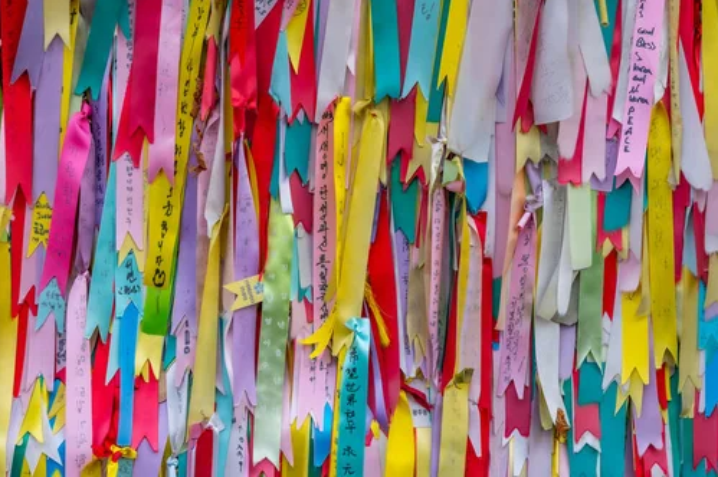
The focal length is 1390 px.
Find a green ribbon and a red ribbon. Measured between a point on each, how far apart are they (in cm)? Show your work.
Green ribbon: at (274, 338), depth ~ 162.7 cm
Red ribbon: at (16, 89), depth ~ 162.0 cm
Difference across the image ~ 41.6 cm
Depth difference = 162.7 - 162.0 = 0.7 cm
Straight-line distance = sqrt(difference across the image**2 + depth difference**2) = sqrt(41.6**2 + 0.7**2) = 41.6 cm
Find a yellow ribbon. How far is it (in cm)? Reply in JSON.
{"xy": [661, 240], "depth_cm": 165.1}
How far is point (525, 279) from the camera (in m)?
1.651
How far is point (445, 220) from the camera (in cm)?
163.7
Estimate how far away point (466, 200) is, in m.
1.635
